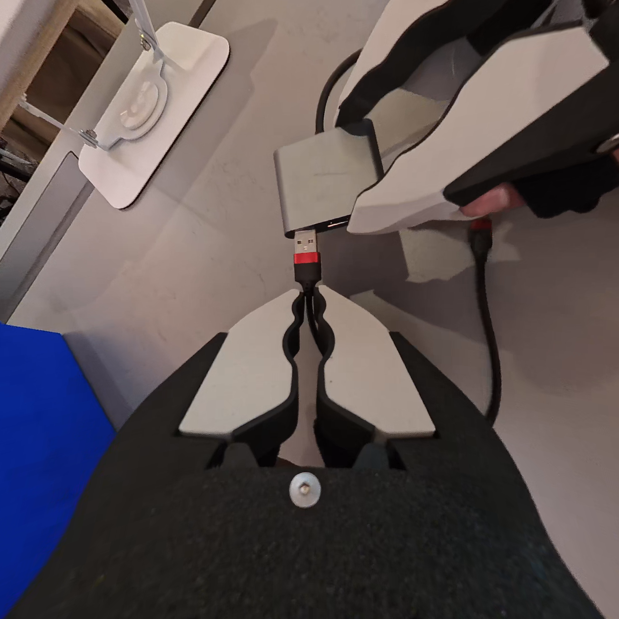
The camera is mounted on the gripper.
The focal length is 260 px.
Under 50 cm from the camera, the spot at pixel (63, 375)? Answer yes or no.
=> yes
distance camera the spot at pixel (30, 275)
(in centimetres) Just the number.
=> 36.4
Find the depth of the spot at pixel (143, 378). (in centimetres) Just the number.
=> 24.5
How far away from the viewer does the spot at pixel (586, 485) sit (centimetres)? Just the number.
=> 12.2
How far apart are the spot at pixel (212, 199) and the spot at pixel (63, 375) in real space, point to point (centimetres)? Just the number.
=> 22.9
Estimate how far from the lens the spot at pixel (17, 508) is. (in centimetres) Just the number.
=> 15.3
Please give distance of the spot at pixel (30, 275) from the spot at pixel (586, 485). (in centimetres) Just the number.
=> 58.9
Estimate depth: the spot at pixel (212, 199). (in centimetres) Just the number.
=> 25.4
